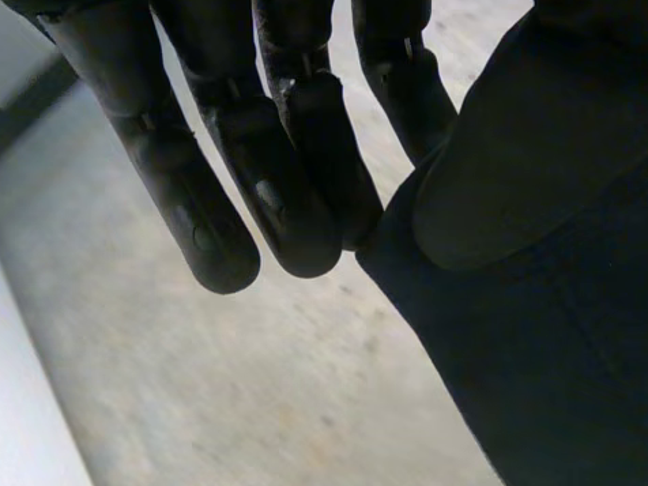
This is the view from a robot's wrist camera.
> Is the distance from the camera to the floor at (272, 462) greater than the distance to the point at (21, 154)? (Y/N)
N.
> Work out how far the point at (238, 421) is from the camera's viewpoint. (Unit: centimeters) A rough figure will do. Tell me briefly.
In camera coordinates, the point at (238, 421) has a depth of 68 cm.
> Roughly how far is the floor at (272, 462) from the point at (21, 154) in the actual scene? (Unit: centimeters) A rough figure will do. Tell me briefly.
The distance separating the floor at (272, 462) and the point at (21, 154) is roughly 97 cm.
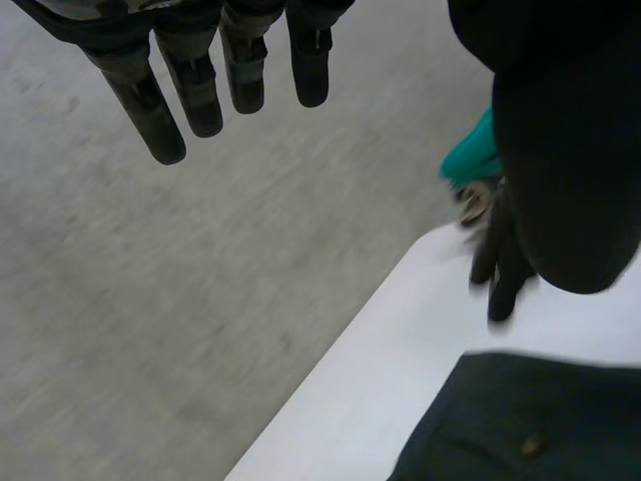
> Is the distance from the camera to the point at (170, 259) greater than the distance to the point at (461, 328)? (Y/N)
Y.
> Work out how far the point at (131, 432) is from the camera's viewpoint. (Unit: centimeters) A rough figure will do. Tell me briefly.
In camera coordinates, the point at (131, 432) has a depth of 53 cm.
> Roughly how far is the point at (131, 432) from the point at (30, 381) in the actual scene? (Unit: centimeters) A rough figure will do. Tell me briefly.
The distance separating the point at (131, 432) and the point at (30, 381) is roughly 14 cm.
